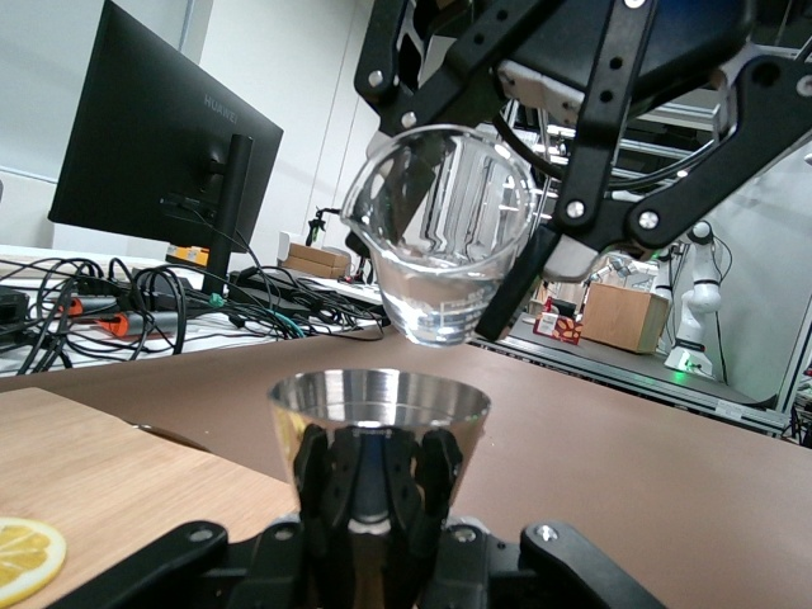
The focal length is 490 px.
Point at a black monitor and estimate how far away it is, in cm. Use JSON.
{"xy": [170, 157], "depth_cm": 84.6}
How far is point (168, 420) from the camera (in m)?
0.407
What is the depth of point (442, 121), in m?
0.180
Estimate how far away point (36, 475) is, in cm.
26.4
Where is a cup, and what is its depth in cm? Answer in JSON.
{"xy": [438, 206], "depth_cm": 19.5}
